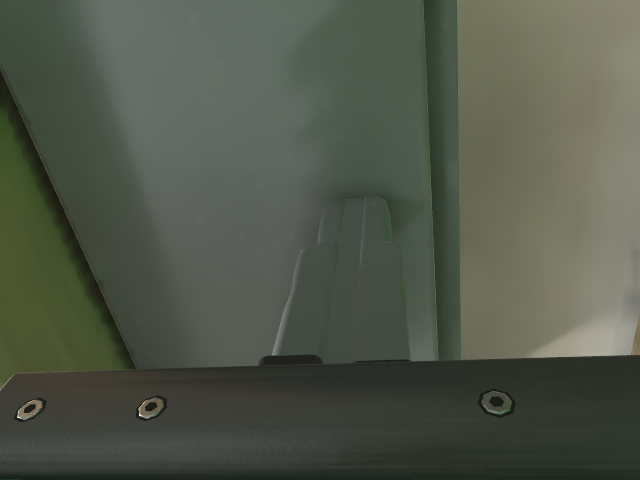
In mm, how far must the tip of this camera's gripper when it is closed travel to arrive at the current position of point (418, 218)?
21

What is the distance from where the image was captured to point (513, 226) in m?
0.890

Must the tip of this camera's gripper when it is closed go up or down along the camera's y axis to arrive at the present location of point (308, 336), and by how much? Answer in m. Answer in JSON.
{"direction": "down", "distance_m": 0.025}

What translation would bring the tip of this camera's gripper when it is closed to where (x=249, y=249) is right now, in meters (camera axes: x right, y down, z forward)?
(-0.037, 0.008, 0.006)

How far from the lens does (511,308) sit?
0.982 m

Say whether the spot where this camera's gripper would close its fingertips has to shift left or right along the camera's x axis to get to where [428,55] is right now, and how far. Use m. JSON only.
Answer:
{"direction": "right", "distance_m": 0.022}

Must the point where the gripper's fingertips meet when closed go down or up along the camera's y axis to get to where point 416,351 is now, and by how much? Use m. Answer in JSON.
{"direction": "down", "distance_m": 0.049}

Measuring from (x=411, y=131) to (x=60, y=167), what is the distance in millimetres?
107

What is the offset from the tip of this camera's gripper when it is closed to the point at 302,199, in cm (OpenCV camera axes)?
(-1.8, -0.8, -0.2)

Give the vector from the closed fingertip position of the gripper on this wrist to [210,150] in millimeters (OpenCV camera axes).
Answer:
(-46, -22, -12)

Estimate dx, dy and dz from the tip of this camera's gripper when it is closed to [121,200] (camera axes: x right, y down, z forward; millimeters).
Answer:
(-76, -8, -5)

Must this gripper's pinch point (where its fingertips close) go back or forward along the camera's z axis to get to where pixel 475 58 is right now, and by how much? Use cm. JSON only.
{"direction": "forward", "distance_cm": 57.8}

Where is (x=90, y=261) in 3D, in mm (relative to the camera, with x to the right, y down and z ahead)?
(-78, 7, 170)

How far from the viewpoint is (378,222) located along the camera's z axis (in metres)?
0.143

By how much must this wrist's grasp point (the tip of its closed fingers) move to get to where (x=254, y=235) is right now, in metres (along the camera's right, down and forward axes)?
(-0.035, 0.003, 0.004)

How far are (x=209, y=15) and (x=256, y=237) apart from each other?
6.9 centimetres

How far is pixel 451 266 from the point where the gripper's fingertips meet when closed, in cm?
5.5

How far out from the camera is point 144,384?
0.081 metres

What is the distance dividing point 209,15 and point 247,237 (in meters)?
0.068

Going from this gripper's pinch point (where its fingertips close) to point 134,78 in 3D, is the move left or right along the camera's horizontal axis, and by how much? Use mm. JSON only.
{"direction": "left", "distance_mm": 65}
